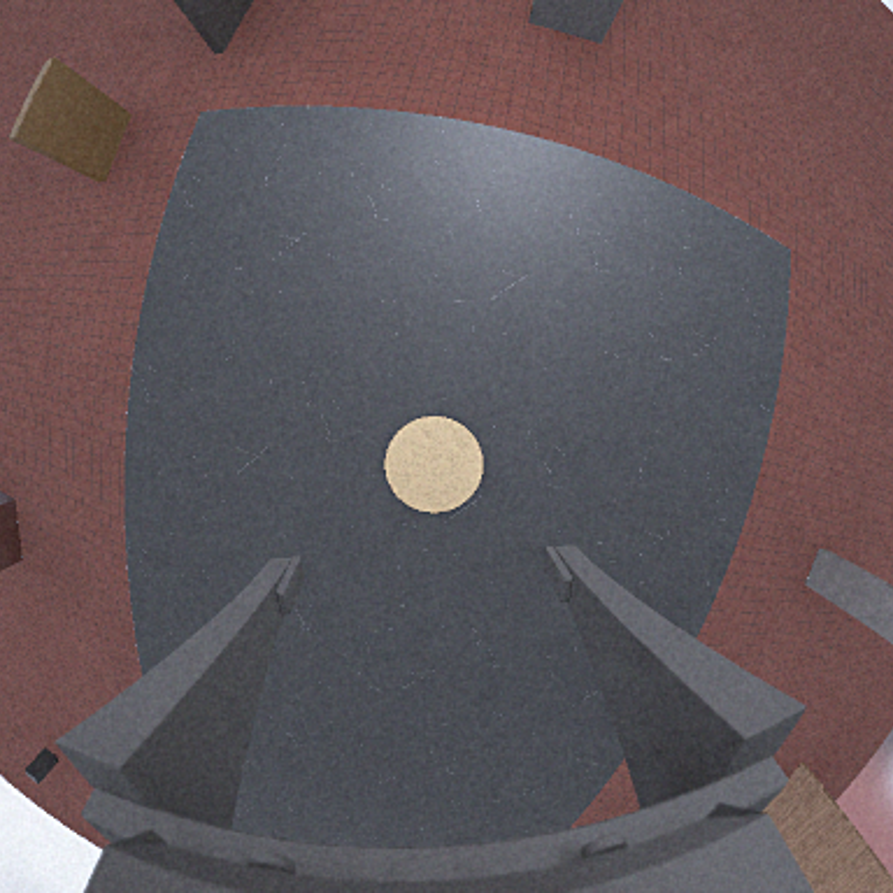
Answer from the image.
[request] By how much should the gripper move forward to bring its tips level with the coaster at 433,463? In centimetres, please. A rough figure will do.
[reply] 28
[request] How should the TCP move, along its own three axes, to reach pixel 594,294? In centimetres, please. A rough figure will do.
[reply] right: 17; up: 11; forward: 29
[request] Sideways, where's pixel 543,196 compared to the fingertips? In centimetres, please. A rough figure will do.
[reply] right: 12
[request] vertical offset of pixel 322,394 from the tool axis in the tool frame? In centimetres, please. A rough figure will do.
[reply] up: 1
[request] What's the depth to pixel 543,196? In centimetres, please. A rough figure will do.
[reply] 35
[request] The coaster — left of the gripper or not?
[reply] No
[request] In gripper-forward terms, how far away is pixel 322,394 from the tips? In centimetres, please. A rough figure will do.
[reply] 29
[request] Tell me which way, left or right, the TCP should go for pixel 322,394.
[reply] left
